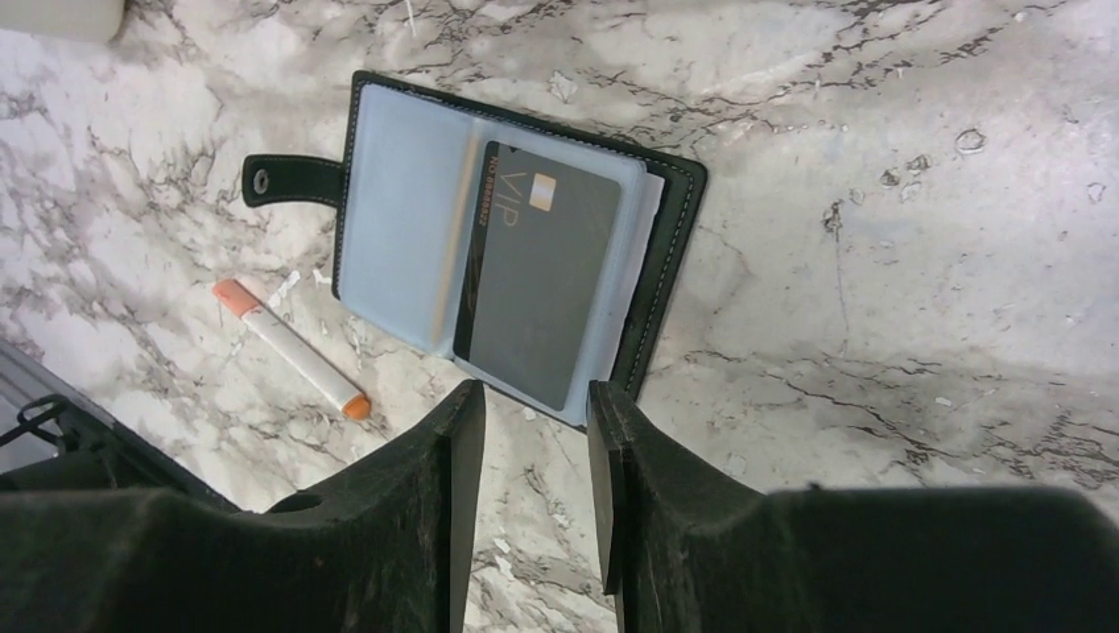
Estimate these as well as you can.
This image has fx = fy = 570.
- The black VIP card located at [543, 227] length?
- Approximately 3.3 inches.
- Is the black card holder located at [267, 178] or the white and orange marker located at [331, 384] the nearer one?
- The black card holder.
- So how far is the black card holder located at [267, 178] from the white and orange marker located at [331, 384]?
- Approximately 4.0 inches.
